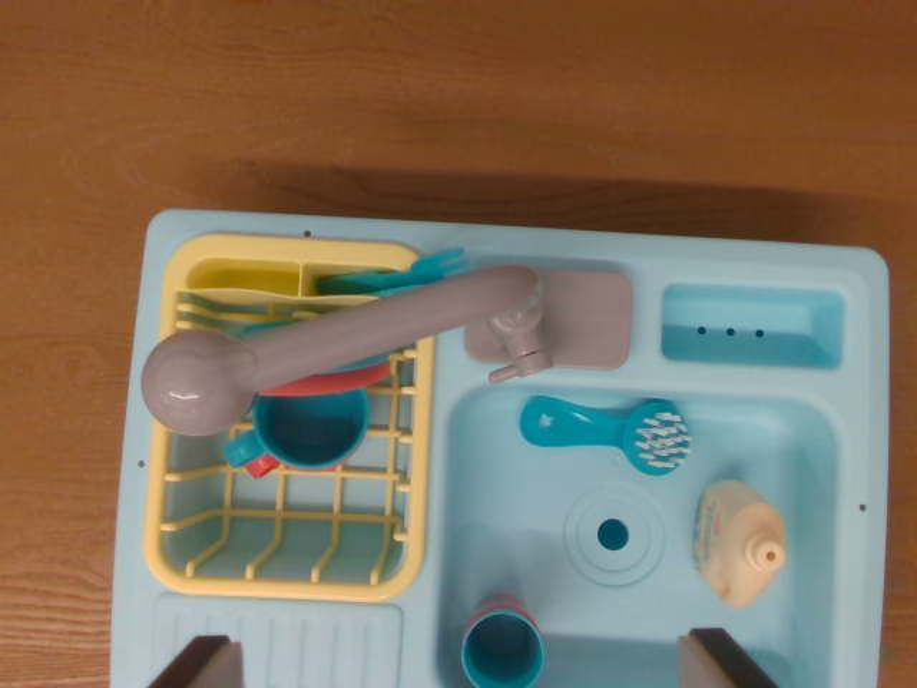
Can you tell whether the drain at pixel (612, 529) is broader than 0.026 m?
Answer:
Yes.
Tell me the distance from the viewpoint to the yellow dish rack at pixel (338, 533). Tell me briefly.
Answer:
0.501 m from the camera.
